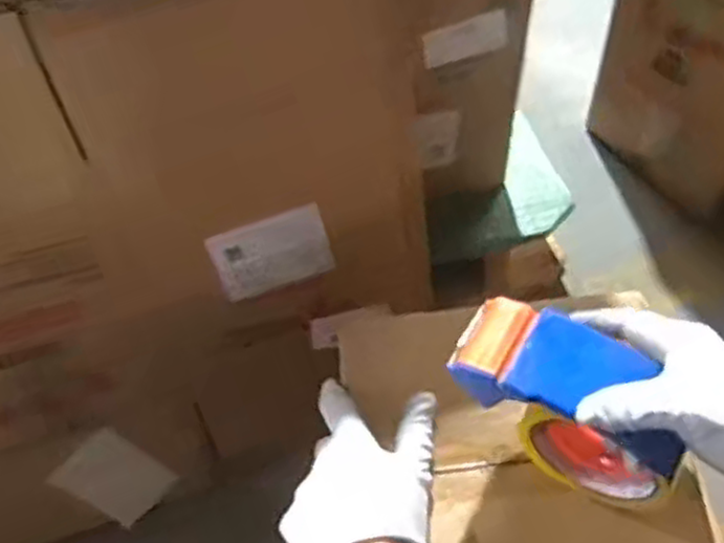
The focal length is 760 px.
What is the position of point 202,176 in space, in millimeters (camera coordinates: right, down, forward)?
(-156, -93, 757)

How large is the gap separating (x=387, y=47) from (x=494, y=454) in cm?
37.5

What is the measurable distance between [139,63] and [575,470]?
0.523 m

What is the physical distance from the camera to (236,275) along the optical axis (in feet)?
2.201

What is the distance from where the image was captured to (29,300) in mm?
673

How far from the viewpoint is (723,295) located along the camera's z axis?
98.2 cm

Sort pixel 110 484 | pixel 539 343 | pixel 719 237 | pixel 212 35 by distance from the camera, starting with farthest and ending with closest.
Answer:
1. pixel 719 237
2. pixel 110 484
3. pixel 212 35
4. pixel 539 343

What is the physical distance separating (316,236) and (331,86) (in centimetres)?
15.3

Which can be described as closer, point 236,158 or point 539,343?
point 539,343

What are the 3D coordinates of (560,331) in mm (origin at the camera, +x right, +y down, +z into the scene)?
(119, 36, 457)

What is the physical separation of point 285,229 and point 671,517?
1.252 ft

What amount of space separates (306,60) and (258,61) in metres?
0.046

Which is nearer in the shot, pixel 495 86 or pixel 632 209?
pixel 495 86

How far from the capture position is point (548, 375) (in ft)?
1.442

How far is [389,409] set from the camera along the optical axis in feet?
1.851

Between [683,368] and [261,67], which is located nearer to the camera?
[683,368]

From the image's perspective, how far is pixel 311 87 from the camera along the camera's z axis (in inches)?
28.93

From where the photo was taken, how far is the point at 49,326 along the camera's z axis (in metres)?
0.705

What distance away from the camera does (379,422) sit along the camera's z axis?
0.560 m

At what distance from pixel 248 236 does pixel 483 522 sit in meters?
0.312

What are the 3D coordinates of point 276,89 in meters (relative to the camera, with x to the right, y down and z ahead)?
(-0.083, -0.175, 0.740)

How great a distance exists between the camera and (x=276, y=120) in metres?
0.753

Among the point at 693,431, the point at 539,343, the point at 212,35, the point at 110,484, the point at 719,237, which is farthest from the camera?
the point at 719,237
